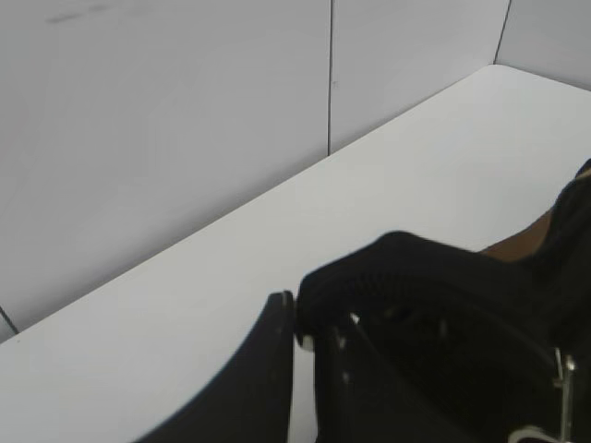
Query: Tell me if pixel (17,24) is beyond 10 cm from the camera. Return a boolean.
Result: True
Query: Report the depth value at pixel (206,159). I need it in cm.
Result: ~43.7 cm.
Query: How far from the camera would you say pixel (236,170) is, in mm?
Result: ~474 mm.
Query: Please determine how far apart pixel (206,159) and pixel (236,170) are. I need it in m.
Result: ~0.045 m.
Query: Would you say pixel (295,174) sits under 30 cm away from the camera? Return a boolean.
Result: False
